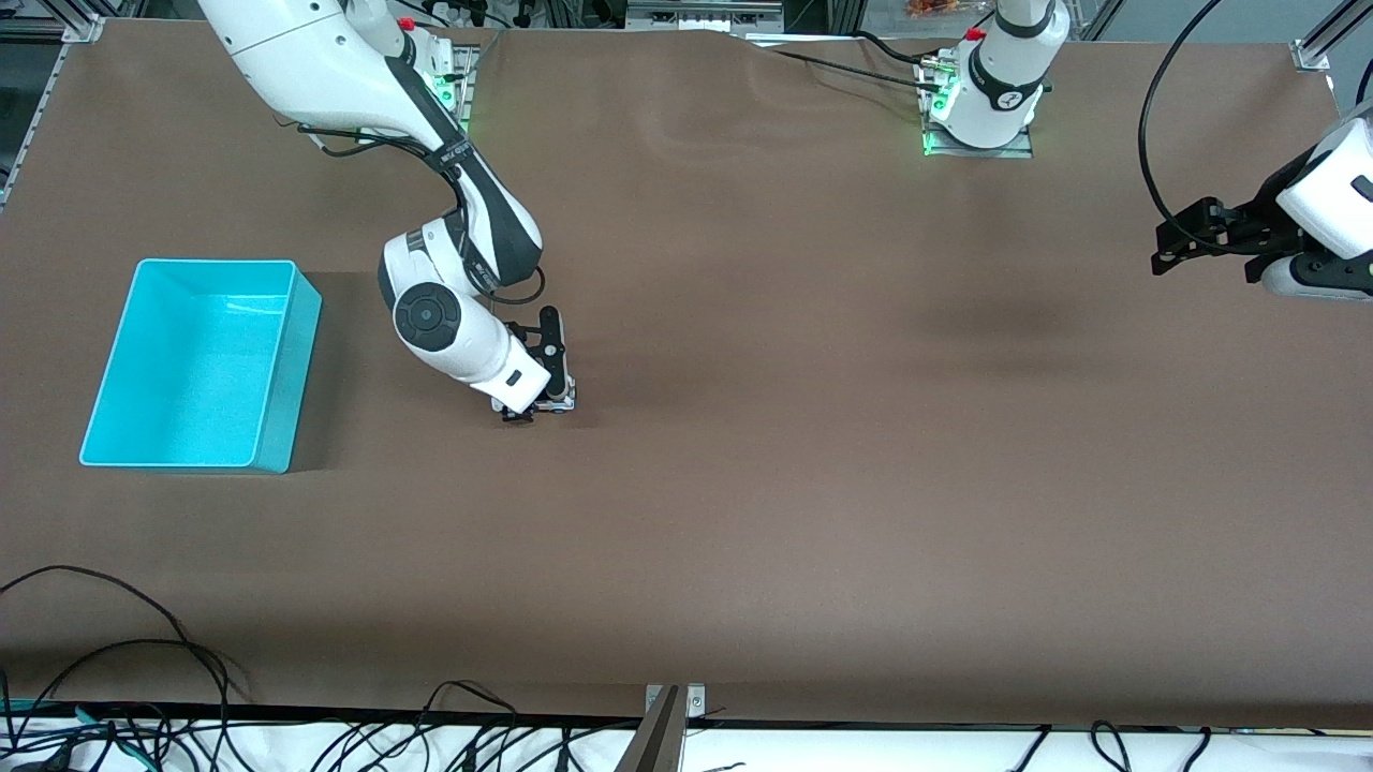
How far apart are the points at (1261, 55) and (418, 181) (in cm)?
158.7
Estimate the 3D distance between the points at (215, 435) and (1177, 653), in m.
1.45
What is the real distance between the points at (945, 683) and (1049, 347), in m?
0.55
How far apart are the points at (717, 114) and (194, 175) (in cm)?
93.0
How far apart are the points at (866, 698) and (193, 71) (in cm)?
158.5
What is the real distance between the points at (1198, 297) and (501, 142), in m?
1.22
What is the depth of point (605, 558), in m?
1.02
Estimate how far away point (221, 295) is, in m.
1.15
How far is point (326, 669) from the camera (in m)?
0.97
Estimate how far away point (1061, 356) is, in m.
1.12
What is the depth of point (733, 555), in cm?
102.3
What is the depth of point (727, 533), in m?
1.03
